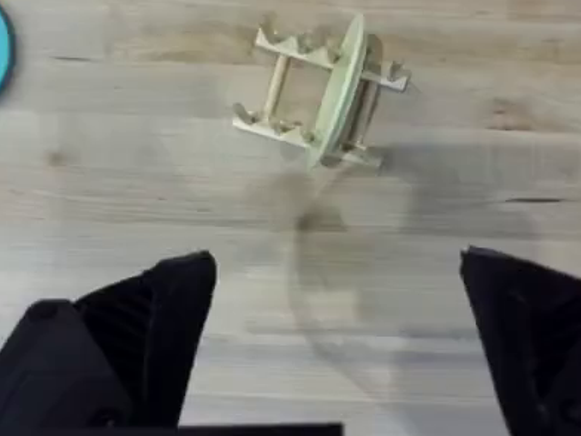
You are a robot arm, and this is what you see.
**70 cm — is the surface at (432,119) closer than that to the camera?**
yes

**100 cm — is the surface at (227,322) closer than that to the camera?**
yes

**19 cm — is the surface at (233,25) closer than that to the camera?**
no

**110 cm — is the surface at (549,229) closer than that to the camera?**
yes

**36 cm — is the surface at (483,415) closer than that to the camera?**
no

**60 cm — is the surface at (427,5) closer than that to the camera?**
yes

